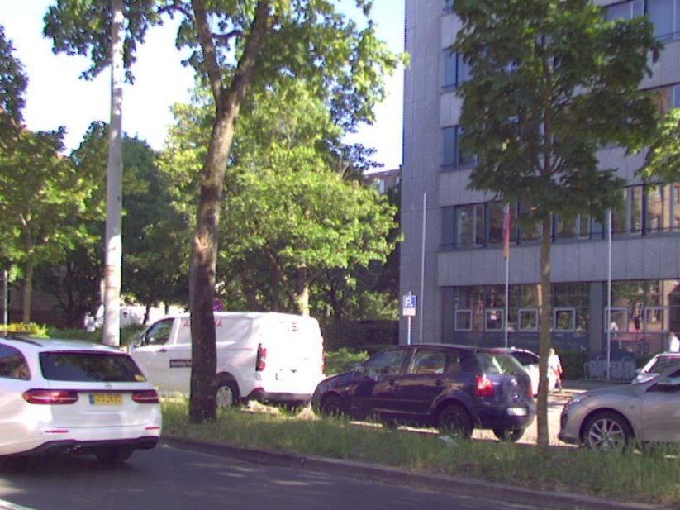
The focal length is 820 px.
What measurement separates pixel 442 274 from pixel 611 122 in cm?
2969

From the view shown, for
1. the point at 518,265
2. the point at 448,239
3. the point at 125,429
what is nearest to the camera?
the point at 125,429

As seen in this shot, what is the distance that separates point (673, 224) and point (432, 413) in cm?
2353

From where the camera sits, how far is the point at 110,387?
805 centimetres

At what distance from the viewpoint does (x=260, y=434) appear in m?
11.8

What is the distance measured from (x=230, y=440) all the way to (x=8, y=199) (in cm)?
904

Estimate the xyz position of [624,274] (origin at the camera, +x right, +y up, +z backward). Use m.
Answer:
(11.49, -0.79, -33.12)

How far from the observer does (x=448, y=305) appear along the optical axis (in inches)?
1536

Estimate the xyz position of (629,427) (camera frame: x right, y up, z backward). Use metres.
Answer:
(3.63, -2.11, -10.18)

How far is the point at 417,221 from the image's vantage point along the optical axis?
4098cm

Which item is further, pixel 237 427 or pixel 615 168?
pixel 237 427

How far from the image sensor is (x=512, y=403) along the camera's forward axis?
11.9 metres

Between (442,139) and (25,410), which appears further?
(442,139)

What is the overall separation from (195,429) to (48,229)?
11.0 m

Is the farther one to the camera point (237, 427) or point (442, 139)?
point (442, 139)

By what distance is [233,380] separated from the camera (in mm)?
15746

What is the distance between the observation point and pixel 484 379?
11.7m

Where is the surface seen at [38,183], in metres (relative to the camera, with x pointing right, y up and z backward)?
(-6.92, 1.59, -19.18)

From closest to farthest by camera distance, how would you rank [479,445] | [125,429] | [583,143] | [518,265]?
[125,429] < [583,143] < [479,445] < [518,265]

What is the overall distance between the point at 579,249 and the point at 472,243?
5.47m

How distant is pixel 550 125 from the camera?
9701 millimetres

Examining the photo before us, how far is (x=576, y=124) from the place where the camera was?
1040 cm

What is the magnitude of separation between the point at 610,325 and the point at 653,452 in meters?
22.0
